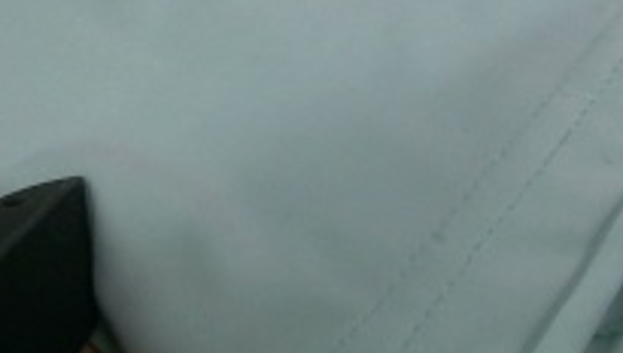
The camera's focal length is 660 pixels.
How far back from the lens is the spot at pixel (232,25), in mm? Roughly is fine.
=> approx. 105 mm
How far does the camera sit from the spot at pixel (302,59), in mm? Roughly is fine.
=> approx. 102 mm
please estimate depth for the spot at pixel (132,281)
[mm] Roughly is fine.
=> approx. 87 mm
